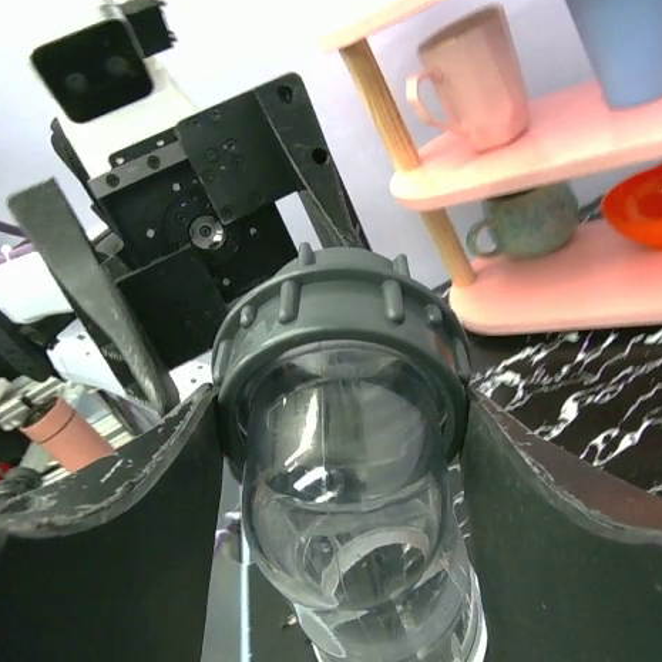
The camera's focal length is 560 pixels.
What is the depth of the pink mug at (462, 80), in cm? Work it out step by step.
Actual span: about 11.6 cm
Edges: (447, 26), (483, 150)
Apparent span = sqrt((483 - 447)^2 + (150 - 26)^2) = 129 px
Depth = focal length * actual span / apparent span = 560 * 11.6 / 129 = 50.4 cm
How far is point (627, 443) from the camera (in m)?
0.449
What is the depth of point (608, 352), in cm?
53.5
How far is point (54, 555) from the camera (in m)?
0.061
